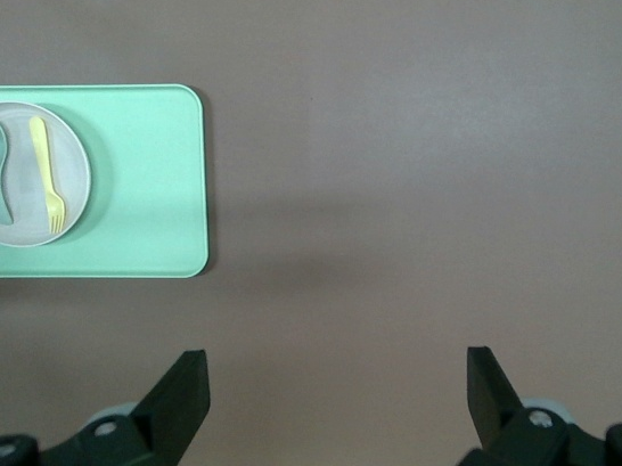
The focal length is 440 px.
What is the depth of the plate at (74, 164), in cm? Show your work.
Real size ≈ 18.4 cm
Opposite edges: (45, 109), (45, 243)
Size in pixels = 243 − 109 = 134 px
Depth = focal length × real size ÷ size in pixels = 440 × 18.4 ÷ 134 = 60.4 cm
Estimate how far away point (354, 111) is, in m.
0.592
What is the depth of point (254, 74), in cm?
59.1
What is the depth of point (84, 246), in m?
0.616
